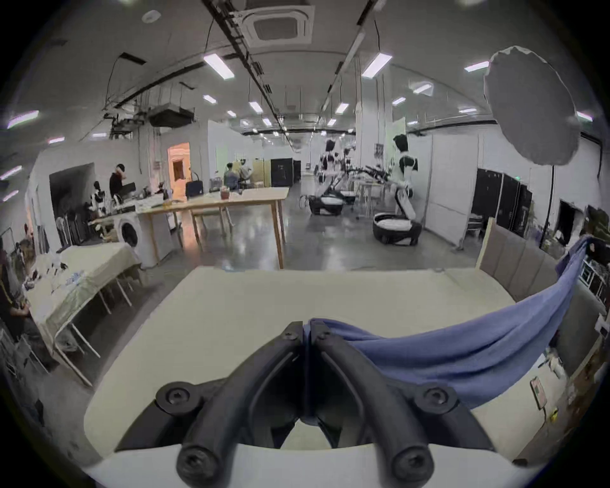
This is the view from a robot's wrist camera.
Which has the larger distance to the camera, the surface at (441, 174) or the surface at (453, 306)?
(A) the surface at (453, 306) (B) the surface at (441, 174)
(B) the surface at (441, 174)
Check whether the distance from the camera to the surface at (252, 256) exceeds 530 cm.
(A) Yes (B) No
(B) No
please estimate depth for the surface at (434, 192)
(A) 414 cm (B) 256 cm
(B) 256 cm
